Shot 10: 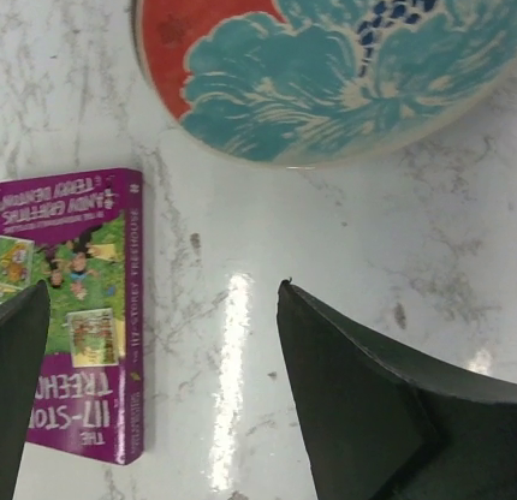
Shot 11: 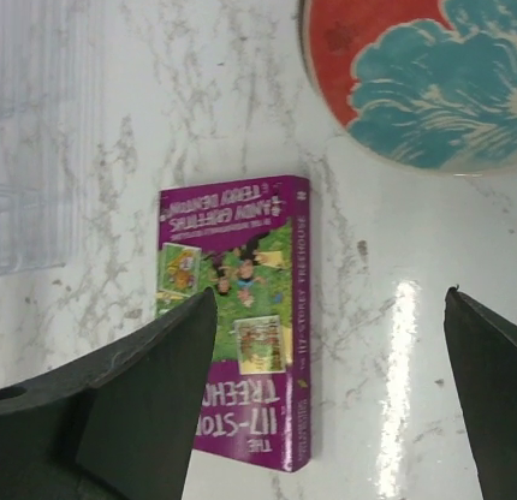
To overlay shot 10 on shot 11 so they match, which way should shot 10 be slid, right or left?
right

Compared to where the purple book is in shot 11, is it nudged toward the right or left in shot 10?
left

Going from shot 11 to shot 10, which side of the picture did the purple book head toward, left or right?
left

